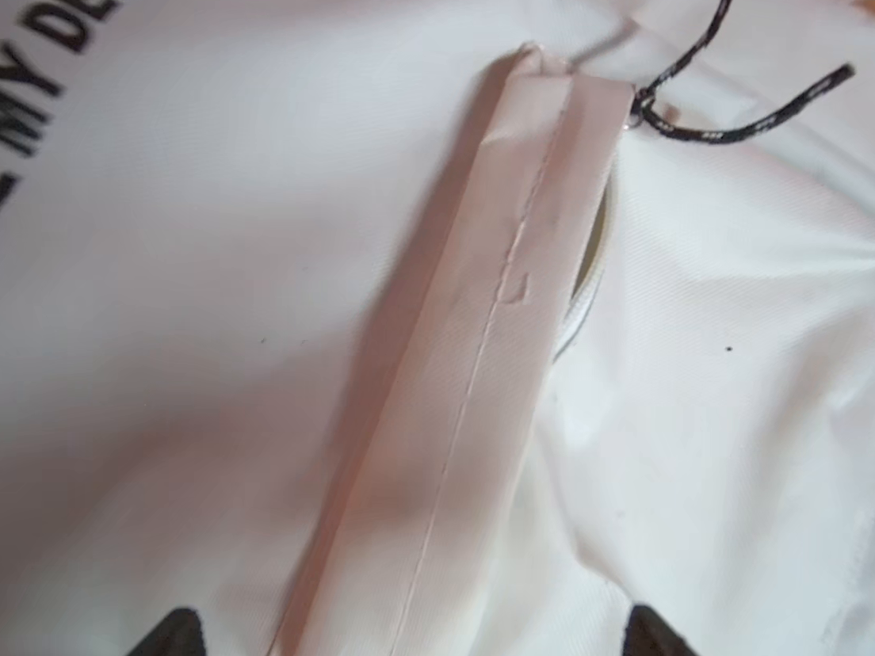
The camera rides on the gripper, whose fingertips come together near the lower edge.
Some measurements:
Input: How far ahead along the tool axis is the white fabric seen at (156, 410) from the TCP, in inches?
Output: 2.4 inches.
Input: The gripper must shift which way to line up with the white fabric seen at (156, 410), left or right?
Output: Left.
